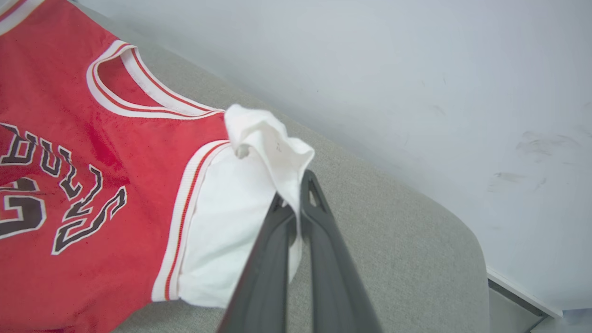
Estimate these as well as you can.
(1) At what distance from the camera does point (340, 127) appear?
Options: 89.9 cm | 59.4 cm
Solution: 59.4 cm
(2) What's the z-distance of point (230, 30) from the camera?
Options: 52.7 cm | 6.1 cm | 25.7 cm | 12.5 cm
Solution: 52.7 cm
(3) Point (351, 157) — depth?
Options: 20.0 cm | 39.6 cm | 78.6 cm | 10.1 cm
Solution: 39.6 cm
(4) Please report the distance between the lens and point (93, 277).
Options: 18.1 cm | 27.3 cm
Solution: 18.1 cm
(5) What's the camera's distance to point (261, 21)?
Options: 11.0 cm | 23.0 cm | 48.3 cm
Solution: 48.3 cm
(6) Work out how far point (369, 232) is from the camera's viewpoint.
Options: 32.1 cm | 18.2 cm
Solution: 32.1 cm
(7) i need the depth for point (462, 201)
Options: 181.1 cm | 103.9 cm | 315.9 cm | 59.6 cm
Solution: 59.6 cm
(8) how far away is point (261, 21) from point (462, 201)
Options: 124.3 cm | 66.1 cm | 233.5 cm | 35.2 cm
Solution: 66.1 cm
